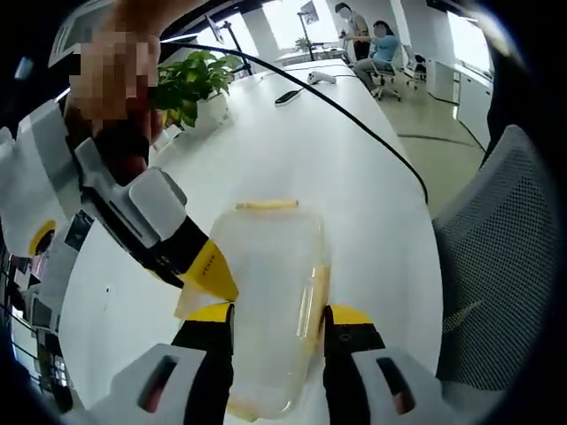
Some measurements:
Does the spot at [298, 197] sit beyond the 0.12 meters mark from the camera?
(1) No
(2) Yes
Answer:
2
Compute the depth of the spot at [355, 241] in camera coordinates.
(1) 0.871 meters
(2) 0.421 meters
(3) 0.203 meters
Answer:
3
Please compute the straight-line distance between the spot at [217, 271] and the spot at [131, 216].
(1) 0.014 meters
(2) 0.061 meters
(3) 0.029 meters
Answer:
2
